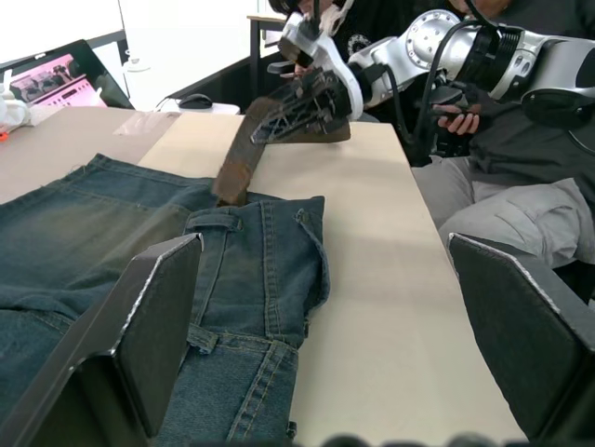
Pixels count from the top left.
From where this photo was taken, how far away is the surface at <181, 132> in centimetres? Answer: 60.6 cm
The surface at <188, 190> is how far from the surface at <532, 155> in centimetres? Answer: 82.6 cm
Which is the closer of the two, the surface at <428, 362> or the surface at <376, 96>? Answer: the surface at <428, 362>
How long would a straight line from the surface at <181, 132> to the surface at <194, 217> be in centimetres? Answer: 29.2 cm
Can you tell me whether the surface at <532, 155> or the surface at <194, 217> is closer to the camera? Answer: the surface at <194, 217>
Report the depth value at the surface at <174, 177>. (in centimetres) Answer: 47.7 cm
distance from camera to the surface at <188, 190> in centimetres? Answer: 43.5 cm
